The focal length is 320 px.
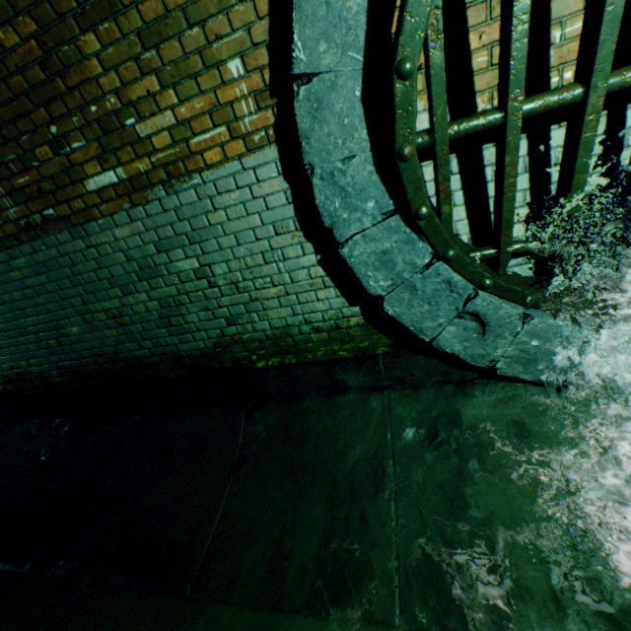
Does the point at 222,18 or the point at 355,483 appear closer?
the point at 222,18

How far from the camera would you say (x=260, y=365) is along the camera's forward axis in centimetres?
288

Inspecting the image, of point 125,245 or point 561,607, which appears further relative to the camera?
point 125,245

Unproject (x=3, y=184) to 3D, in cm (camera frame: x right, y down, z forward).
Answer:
(-245, -102, 247)

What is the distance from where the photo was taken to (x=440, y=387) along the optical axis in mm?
2365

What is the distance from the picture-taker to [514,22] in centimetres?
119

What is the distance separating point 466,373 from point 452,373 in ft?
0.34

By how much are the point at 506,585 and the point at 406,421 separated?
0.98 meters

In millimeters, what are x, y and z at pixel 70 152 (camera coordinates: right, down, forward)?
(-1738, -1158, 2238)

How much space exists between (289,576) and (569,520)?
5.17ft

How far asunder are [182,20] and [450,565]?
3265 mm

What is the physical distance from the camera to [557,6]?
146 centimetres

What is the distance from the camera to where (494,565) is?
1622 millimetres

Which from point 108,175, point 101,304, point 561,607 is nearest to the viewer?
point 561,607

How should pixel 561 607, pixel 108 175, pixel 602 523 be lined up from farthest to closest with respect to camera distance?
pixel 108 175
pixel 602 523
pixel 561 607

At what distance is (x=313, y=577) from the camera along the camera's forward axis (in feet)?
5.92

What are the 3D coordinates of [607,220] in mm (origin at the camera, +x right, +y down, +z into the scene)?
(1697, -552, 1831)

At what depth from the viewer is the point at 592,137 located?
4.58 ft

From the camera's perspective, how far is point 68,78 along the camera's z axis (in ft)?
6.46

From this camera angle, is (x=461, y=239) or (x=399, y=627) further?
(x=461, y=239)

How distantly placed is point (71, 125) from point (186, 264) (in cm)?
114

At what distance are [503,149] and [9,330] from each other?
4.63 m

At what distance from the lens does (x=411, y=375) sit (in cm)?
248
